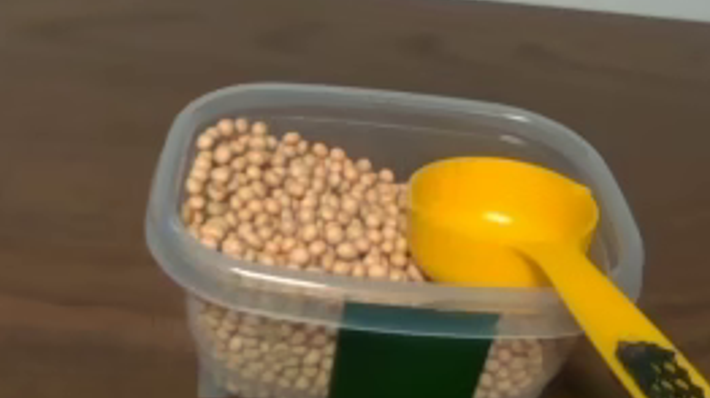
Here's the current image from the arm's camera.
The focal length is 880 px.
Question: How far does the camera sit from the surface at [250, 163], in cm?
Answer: Approximately 31.6 centimeters.

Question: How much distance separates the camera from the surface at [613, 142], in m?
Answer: 0.489 meters, roughly.

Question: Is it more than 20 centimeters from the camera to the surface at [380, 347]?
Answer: yes

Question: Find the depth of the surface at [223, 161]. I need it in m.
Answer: About 0.310 meters.

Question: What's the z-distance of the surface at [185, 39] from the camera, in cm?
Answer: Approximately 52.0 centimeters.

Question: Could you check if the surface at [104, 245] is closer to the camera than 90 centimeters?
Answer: yes

